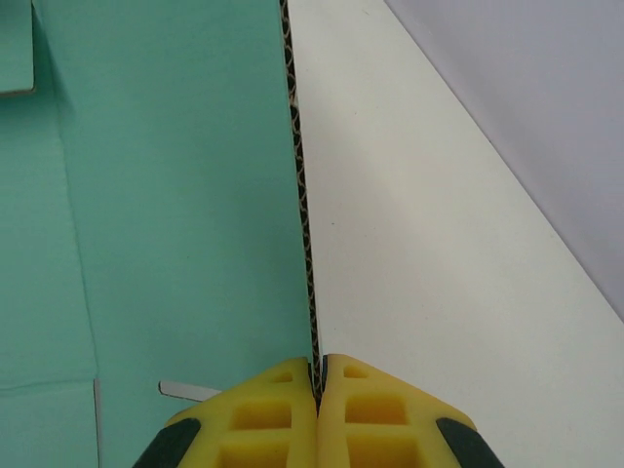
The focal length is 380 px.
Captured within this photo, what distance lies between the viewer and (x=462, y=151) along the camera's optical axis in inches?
15.03

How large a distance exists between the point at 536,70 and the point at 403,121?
0.156m

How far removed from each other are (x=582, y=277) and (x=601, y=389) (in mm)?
115

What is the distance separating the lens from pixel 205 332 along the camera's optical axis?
4.07 inches

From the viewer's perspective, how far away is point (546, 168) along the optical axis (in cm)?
41.6

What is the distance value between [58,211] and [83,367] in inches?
1.91

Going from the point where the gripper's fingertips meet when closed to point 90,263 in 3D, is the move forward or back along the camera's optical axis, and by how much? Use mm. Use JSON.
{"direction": "forward", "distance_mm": 23}

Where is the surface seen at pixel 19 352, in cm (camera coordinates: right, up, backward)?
(-8.4, -3.4, -10.8)

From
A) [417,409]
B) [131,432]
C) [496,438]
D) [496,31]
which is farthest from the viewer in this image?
[496,31]

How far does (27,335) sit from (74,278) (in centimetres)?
2.0

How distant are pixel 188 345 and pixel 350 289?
162 mm

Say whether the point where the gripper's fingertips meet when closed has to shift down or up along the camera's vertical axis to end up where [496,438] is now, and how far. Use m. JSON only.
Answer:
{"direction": "down", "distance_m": 0.111}

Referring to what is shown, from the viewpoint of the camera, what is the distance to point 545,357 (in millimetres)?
329

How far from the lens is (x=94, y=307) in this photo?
0.117 m

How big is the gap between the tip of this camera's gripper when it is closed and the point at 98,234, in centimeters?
7.7

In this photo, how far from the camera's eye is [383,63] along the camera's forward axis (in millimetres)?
370

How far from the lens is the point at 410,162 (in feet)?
1.102

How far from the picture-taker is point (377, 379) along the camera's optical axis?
0.078 metres

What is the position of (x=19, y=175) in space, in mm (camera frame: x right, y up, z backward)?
(-91, 18, -117)

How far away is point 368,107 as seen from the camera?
0.334 meters

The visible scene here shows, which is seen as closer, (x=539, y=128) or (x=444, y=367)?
(x=444, y=367)

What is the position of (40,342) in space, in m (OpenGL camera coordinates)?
(-0.080, -0.032, -0.111)

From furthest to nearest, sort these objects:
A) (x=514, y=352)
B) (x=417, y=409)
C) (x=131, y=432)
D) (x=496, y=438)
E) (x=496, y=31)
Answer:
(x=496, y=31) > (x=514, y=352) > (x=496, y=438) > (x=131, y=432) > (x=417, y=409)

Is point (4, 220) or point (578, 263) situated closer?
point (4, 220)

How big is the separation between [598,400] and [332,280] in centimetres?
28.8

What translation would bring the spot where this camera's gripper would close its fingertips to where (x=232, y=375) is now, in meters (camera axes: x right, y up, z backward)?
(-0.023, -0.002, -0.008)

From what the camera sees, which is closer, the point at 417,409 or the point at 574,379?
the point at 417,409
